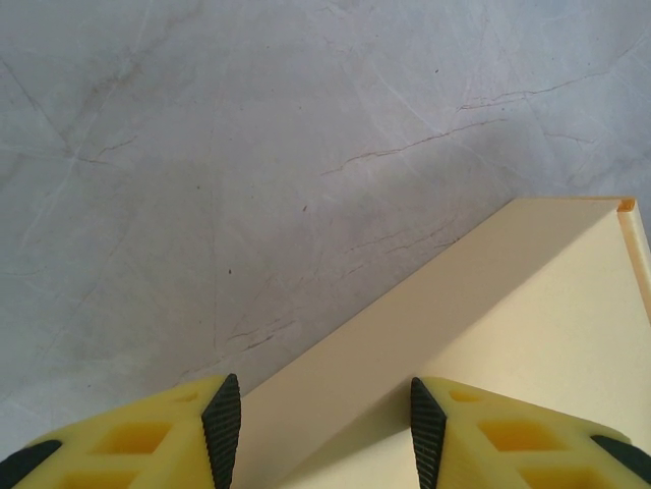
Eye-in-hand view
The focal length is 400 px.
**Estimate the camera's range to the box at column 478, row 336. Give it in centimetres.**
roughly 10.0 cm

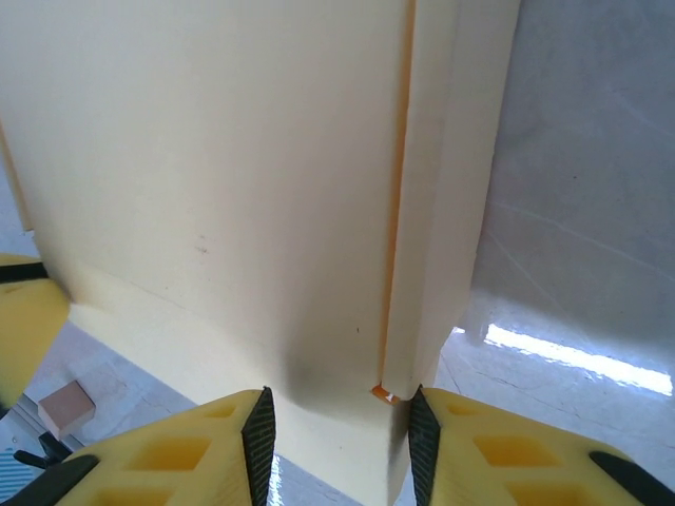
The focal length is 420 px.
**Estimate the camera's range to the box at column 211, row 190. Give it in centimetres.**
roughly 9.4 cm

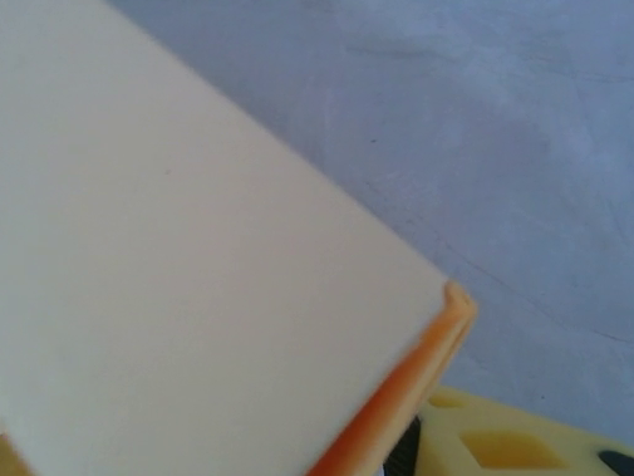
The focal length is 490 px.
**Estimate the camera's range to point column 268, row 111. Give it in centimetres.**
roughly 17.0 cm

